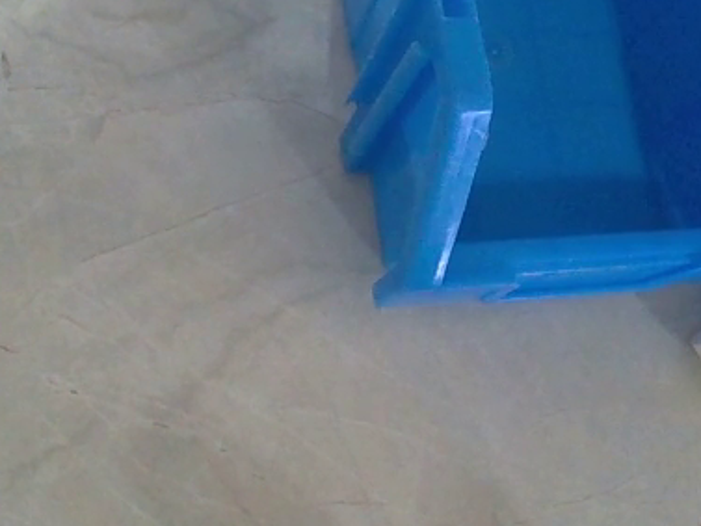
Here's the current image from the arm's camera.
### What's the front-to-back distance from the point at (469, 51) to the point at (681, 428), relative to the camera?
About 0.115 meters.

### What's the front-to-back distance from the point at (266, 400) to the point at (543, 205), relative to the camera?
About 0.046 meters.

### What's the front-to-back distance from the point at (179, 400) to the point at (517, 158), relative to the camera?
About 0.057 meters.

